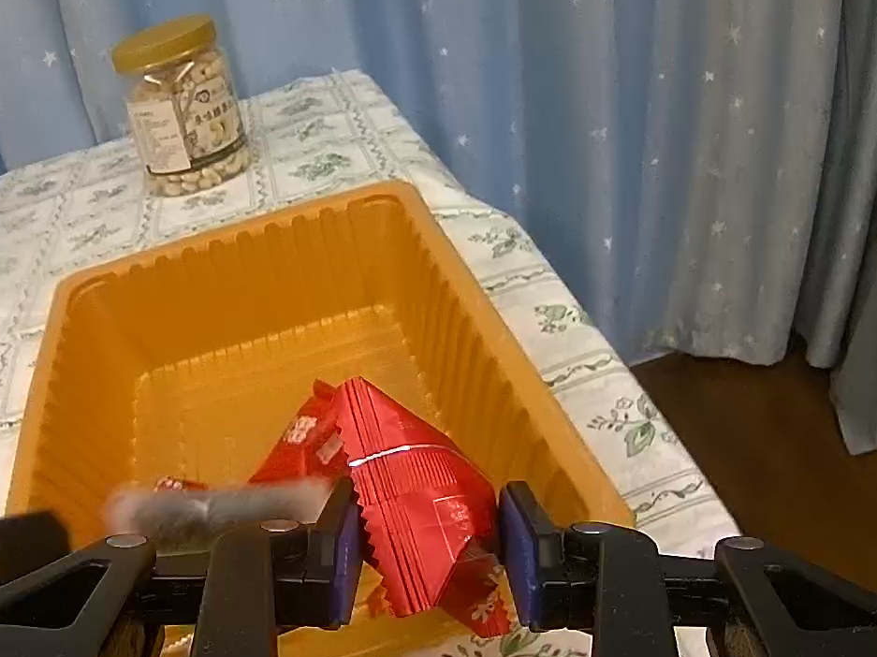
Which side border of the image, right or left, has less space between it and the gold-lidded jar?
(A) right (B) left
B
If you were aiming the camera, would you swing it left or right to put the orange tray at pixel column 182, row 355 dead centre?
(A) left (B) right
A
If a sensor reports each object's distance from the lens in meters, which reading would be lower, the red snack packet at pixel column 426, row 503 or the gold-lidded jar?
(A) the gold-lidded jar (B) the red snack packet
B
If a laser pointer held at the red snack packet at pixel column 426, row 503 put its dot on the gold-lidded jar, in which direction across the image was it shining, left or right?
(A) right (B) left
B
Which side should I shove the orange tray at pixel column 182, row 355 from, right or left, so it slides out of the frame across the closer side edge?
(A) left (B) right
B
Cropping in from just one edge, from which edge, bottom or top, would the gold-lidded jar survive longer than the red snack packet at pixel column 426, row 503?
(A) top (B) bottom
B
